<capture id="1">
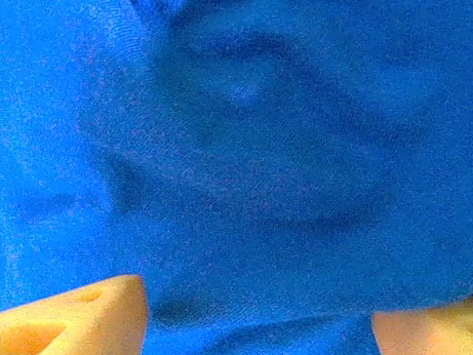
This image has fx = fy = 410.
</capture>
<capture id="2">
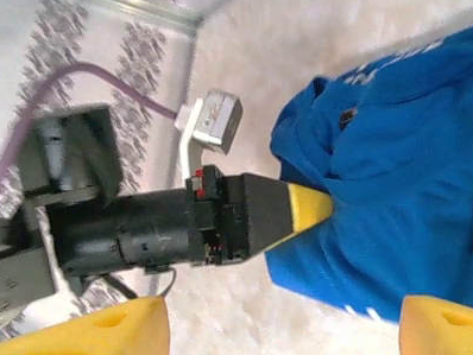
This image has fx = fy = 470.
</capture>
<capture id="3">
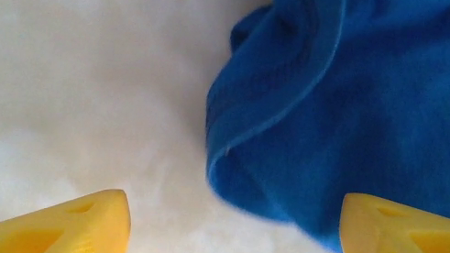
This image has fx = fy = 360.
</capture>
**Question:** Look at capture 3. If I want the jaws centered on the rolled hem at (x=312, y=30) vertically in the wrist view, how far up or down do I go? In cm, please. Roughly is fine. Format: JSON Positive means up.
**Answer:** {"up_cm": 4}

